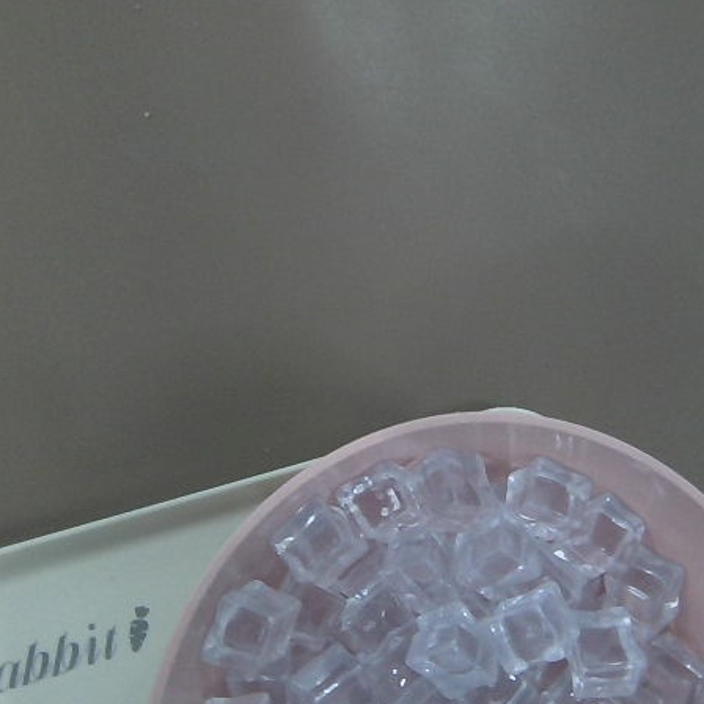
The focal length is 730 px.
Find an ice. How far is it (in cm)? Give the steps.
Pixel: (255, 615)
Edge pixels: (236, 669), (268, 587)
Apparent span = √((268 − 236)² + (669 − 587)²) = 88 px
Actual span ≈ 2.7 cm
Distance = focal length × actual span ÷ apparent span = 730 × 2.7 ÷ 88 = 22.4 cm
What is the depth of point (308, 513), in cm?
24.3
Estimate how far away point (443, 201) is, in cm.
35.0
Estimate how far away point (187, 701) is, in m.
0.22
